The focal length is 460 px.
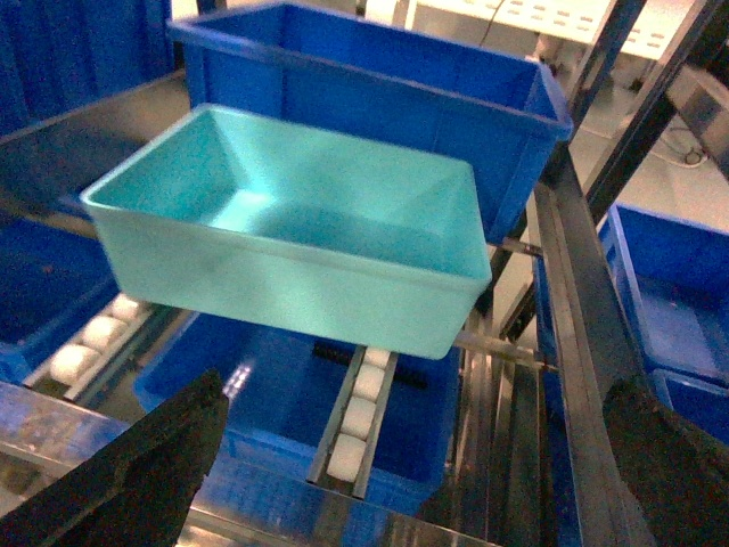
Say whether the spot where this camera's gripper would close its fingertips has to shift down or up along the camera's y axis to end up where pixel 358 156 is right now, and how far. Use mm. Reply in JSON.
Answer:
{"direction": "up", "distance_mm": 166}

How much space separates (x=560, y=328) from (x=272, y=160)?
0.38m

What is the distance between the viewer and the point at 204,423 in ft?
0.29

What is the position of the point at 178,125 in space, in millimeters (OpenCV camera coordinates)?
(-201, -157, 466)

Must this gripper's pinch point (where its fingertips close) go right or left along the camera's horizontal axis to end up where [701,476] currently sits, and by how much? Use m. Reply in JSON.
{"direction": "right", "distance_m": 0.043}

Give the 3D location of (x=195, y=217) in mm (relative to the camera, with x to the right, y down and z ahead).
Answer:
(-195, -68, 497)

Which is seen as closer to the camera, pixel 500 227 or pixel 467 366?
pixel 500 227

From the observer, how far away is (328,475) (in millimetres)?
330

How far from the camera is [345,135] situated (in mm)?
522

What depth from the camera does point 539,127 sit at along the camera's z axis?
49.6 centimetres

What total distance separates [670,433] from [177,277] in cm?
37.0

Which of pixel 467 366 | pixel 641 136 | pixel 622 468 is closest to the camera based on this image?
pixel 622 468

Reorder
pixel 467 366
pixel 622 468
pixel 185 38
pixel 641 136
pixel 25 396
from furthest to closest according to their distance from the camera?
pixel 467 366 → pixel 641 136 → pixel 185 38 → pixel 25 396 → pixel 622 468

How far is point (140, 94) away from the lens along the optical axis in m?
0.66

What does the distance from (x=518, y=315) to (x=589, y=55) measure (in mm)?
545

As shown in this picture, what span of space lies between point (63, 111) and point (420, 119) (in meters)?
0.51

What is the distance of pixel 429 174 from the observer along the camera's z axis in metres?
0.53

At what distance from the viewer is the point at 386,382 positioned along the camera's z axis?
400mm

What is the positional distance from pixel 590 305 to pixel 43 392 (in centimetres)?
51.5

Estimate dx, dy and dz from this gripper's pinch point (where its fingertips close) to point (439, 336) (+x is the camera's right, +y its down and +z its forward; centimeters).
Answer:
(4.4, 2.5, 28.6)

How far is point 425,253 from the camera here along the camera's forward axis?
0.54 m

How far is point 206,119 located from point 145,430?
490 mm

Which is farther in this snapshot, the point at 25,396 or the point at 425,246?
the point at 425,246

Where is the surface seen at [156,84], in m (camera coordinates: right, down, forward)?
(-0.330, -0.294, 0.690)

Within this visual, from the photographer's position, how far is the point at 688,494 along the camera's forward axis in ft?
0.25

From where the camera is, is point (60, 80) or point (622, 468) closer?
point (622, 468)

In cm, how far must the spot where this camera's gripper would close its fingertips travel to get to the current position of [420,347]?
30.2
